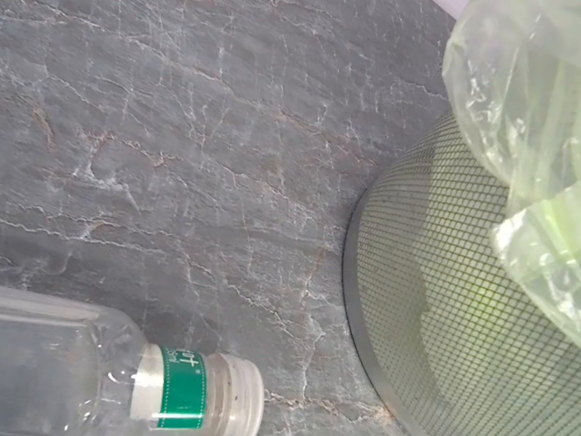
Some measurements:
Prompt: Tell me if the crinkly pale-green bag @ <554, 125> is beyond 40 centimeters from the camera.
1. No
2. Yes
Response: 1

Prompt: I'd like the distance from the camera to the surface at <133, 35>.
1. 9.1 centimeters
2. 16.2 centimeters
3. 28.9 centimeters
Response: 3

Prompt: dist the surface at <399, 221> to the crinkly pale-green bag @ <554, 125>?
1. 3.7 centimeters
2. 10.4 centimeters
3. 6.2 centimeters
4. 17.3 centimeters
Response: 2

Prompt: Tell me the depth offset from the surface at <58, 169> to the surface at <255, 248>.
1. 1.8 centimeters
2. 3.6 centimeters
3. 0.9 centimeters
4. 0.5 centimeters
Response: 2

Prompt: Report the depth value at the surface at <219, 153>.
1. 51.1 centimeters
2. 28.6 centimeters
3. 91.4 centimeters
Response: 2

